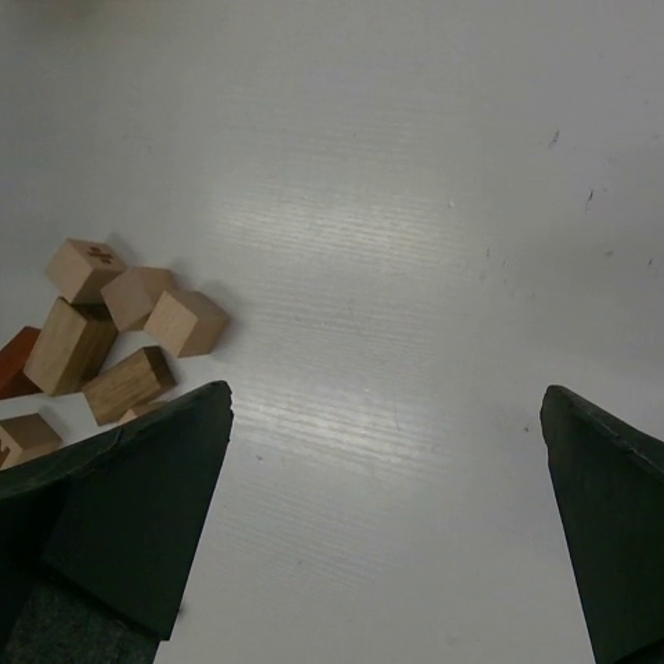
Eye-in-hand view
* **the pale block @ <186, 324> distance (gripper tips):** 21 centimetres
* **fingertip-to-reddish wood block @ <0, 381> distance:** 33 centimetres
